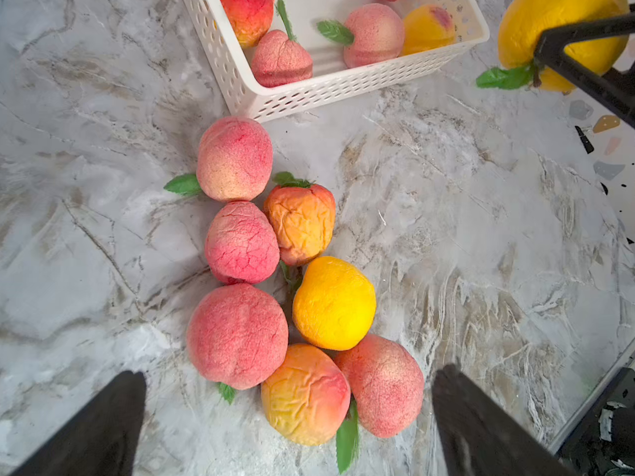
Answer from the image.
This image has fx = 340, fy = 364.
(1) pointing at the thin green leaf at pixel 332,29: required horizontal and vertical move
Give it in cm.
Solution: 5.0 to the right, 7.2 up
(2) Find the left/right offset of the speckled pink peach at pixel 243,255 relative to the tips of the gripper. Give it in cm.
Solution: 3.4 to the left
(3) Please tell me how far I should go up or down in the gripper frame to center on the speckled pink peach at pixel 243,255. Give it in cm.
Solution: 6.1 down
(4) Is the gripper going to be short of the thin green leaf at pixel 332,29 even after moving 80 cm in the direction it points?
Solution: No.
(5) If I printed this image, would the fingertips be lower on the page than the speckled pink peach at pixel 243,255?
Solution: Yes.
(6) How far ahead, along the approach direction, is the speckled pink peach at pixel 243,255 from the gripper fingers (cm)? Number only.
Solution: 13.9
